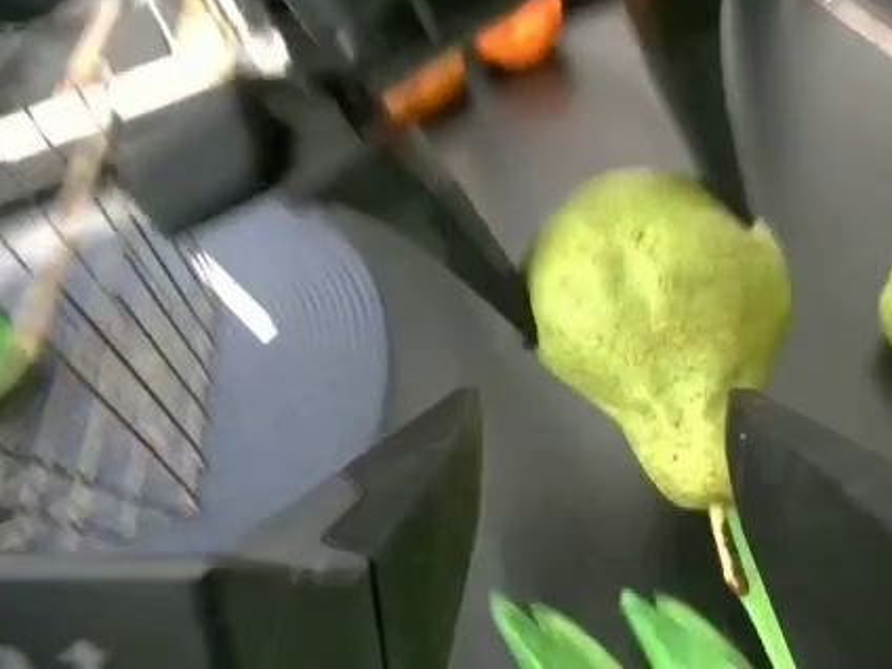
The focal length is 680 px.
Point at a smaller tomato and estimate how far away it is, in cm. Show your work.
Pixel: (518, 41)
Opposite edges: (486, 62), (562, 12)
Size in pixels = √((562 − 486)² + (62 − 12)²) = 91 px
True size ≈ 6.4 cm
Depth = focal length × true size ÷ size in pixels = 680 × 6.4 ÷ 91 = 47.8 cm
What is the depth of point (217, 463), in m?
0.312
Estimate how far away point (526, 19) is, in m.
0.463
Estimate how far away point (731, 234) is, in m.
0.171
